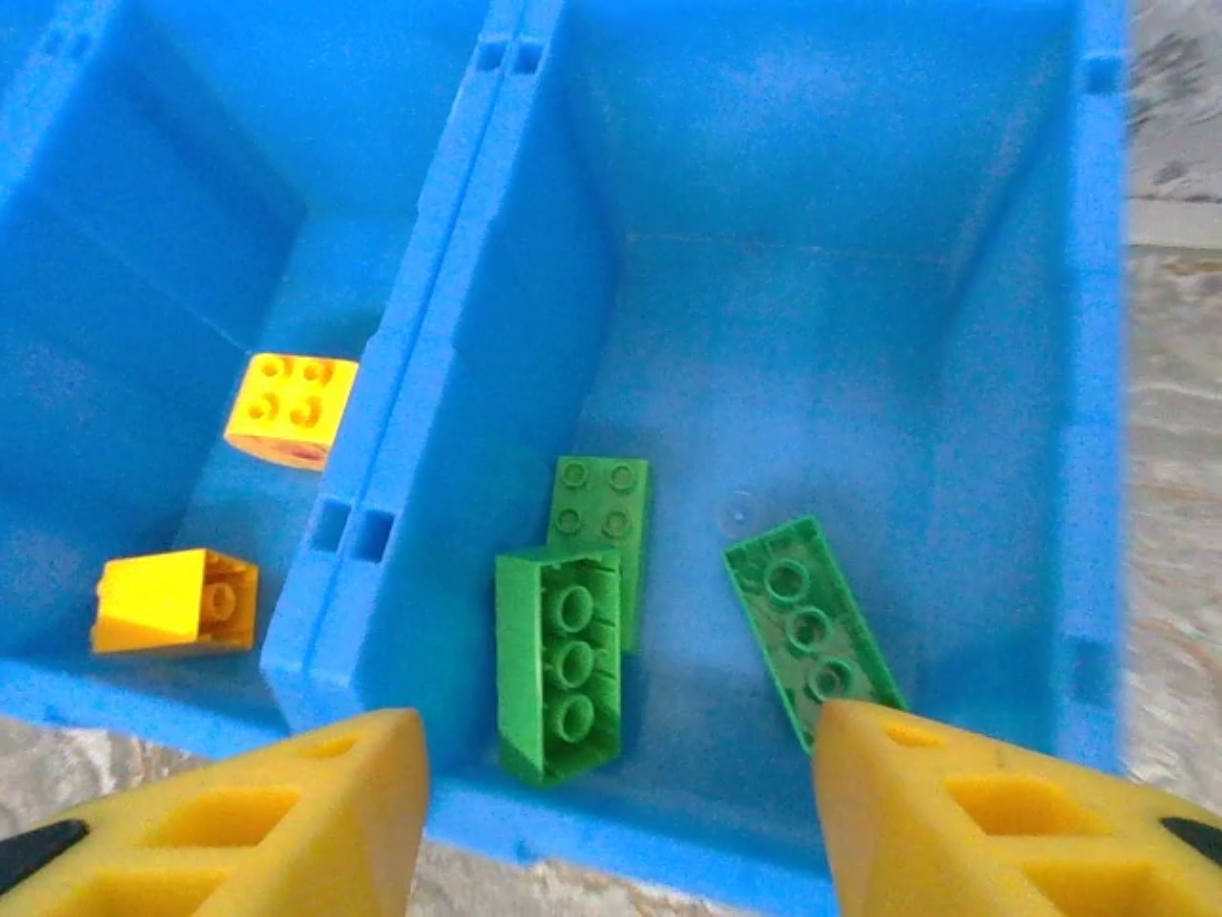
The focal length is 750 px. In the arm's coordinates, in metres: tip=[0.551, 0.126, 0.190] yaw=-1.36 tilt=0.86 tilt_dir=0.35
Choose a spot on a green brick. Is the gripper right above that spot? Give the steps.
Green brick: at (808, 625)
Where the gripper would land: (699, 764)
Error right in the picture ≈ 0.037 m
Error up in the picture ≈ 0.039 m
Picture right, in the arm's axes = (cos(yaw), sin(yaw)) = (cos(-1.36), sin(-1.36)) = (0.209, -0.978)
Picture up, in the arm's axes = (-sin(yaw), cos(yaw)) = (0.978, 0.209)
Move = error right * picture right + error up * picture up = 0.037 * (0.209, -0.978) + 0.039 * (0.978, 0.209) = (0.046, -0.028) m
Goal = tip + move = (0.551, 0.126) + (0.046, -0.028) = (0.597, 0.098) m
Length of the move = sqrt(0.046^2 + (-0.028)^2) = 0.054 m
Lined up (within 0.02 m)? 0.054 >= 0.02, so no
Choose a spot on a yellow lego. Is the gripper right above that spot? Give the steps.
Yellow lego: at (291, 402)
Where the gripper would land: (699, 764)
Error right in the picture ≈ -0.132 m
Error up in the picture ≈ 0.118 m
Picture right, in the arm's axes = (cos(yaw), sin(yaw)) = (cos(-1.36), sin(-1.36)) = (0.209, -0.978)
Picture up, in the arm's axes = (-sin(yaw), cos(yaw)) = (0.978, 0.209)
Move = error right * picture right + error up * picture up = -0.132 * (0.209, -0.978) + 0.118 * (0.978, 0.209) = (0.088, 0.154) m
Goal = tip + move = (0.551, 0.126) + (0.088, 0.154) = (0.639, 0.280) m
Length of the move = sqrt(0.088^2 + 0.154^2) = 0.177 m
Lined up (within 0.02 m)? 0.177 >= 0.02, so no
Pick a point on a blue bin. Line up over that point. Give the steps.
Blue bin: at (778, 249)
Where the gripper would land: (699, 764)
Error right in the picture ≈ 0.043 m
Error up in the picture ≈ 0.185 m
Picture right, in the arm's axes = (cos(yaw), sin(yaw)) = (cos(-1.36), sin(-1.36)) = (0.209, -0.978)
Picture up, in the arm's axes = (-sin(yaw), cos(yaw)) = (0.978, 0.209)
Move = error right * picture right + error up * picture up = 0.043 * (0.209, -0.978) + 0.185 * (0.978, 0.209) = (0.190, -0.003) m
Goal = tip + move = (0.551, 0.126) + (0.190, -0.003) = (0.741, 0.123) m
Length of the move = sqrt(0.190^2 + (-0.003)^2) = 0.190 m
Lined up before the move (within 0.02 m)? 0.190 >= 0.02, so no
